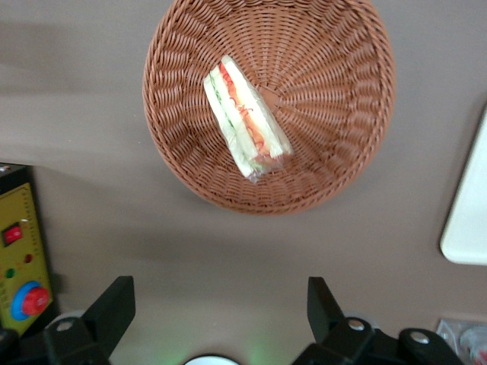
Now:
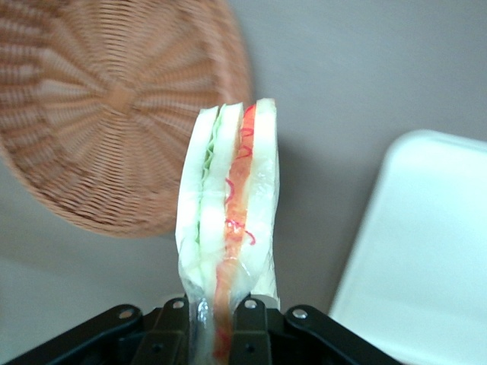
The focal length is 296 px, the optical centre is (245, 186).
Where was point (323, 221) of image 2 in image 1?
[431, 168]
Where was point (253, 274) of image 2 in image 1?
moved
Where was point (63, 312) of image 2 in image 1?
[205, 293]
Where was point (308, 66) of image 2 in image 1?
[416, 48]
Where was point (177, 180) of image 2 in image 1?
[313, 159]
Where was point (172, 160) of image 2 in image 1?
[308, 144]
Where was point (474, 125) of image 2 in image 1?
out of view
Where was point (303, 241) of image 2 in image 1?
[414, 187]
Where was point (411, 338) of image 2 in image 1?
out of view
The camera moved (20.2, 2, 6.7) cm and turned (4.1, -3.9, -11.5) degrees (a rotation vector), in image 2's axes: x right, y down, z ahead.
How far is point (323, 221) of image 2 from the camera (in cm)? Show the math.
In image 1: (431, 168)
Lens distortion: small
Without the rotation = (431, 168) rotated by (-4.1, 3.9, 11.5) degrees = (459, 230)
Parallax in x = 459 - 323 = 136 px
Pixels from centre = 459 - 245 = 214 px
Depth = (focal length · move right - pixels from centre · move ahead) / parallax = (296 · 20.2 - 214 · 6.7) / 136 = (5979.2 - 1433.8) / 136 = 4545.4 / 136 = 33.4 cm
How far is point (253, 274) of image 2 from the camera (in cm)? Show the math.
In image 1: it moved, so can't triangulate
Depth by eye ≈ 12.7 cm
